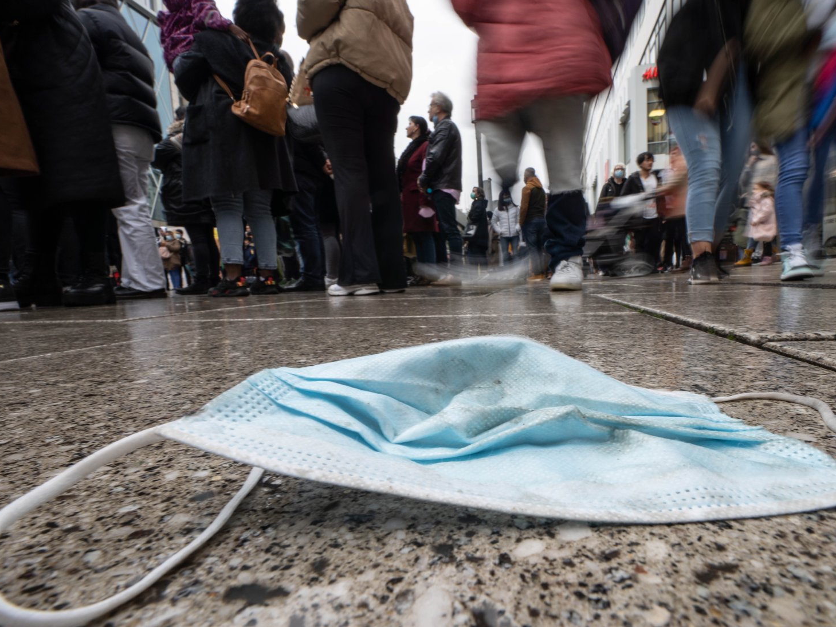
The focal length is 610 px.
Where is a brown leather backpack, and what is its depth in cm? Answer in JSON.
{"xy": [261, 95], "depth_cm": 269.6}
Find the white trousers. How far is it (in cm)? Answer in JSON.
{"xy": [137, 212], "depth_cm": 331.7}
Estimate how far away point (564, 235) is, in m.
2.435
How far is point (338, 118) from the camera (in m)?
2.450
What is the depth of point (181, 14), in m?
2.735
